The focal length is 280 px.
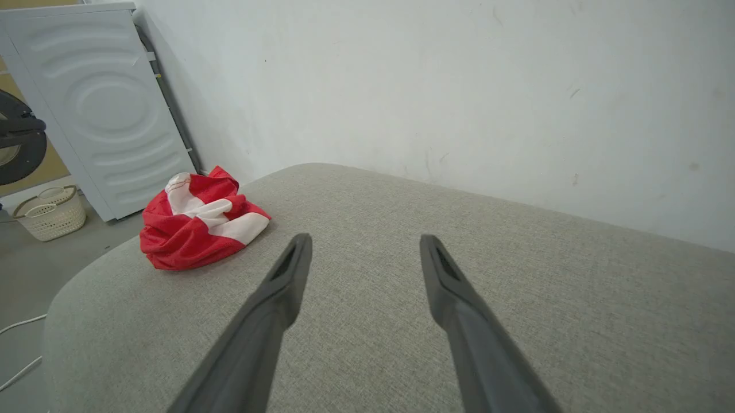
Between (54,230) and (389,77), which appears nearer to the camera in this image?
(389,77)

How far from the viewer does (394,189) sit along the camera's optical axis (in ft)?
1.458

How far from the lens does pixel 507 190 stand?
1.662 feet

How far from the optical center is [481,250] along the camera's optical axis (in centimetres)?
27.9

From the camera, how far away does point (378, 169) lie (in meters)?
0.707

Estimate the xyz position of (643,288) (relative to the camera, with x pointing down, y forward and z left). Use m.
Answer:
(0.068, 0.219, -0.224)

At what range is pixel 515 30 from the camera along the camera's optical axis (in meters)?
0.393

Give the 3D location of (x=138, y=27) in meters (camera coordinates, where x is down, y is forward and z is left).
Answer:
(-0.861, 1.328, 1.098)

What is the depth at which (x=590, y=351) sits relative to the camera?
0.177 m

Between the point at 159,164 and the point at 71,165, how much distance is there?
340 mm

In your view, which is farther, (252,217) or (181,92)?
(181,92)

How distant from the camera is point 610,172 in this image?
0.391m

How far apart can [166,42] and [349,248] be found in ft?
4.967

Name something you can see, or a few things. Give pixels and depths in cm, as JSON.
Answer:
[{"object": "garment", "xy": [195, 224], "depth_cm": 30.0}, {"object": "pale basket", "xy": [48, 211], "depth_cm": 125.8}, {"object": "white appliance", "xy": [98, 109], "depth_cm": 120.7}]

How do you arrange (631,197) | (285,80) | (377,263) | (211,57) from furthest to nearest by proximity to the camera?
(211,57), (285,80), (631,197), (377,263)

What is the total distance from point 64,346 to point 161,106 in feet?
4.752

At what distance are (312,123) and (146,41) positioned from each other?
1236mm

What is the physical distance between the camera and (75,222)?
135.5 centimetres
